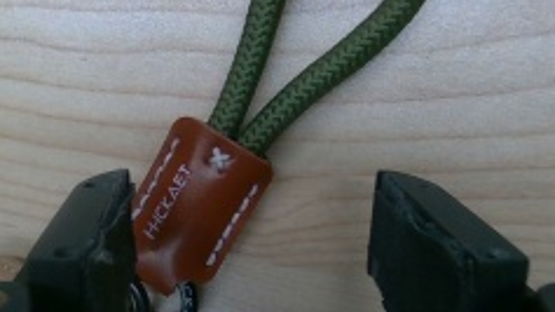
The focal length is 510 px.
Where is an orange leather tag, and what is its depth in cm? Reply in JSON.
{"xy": [207, 179], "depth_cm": 11.1}
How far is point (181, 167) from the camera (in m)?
0.112
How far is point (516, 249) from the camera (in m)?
0.067
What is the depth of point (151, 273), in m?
0.117
